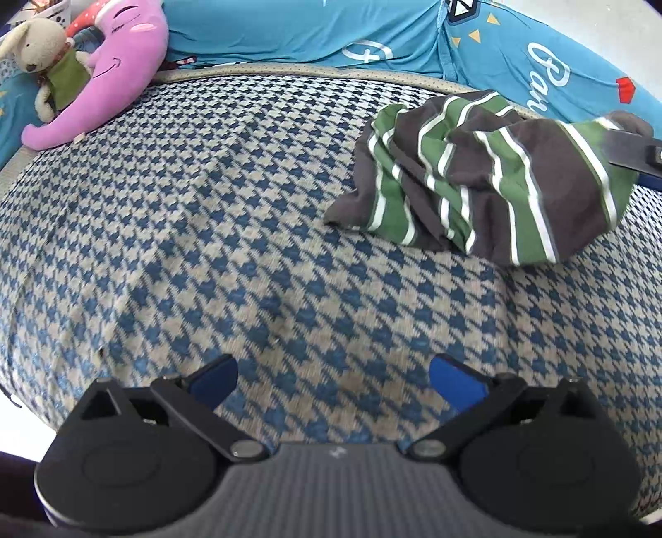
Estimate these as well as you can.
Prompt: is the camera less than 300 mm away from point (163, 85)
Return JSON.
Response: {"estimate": false}

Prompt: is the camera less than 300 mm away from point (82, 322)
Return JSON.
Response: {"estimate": true}

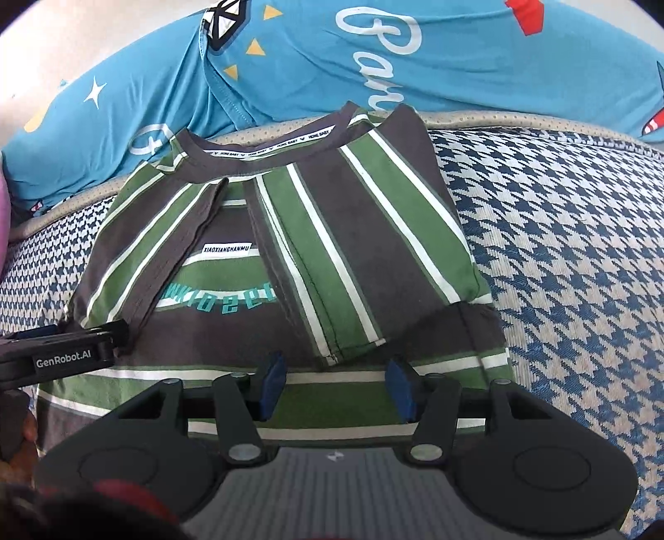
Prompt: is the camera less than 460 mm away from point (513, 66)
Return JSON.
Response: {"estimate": true}

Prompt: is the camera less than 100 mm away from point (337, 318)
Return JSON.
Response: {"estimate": false}

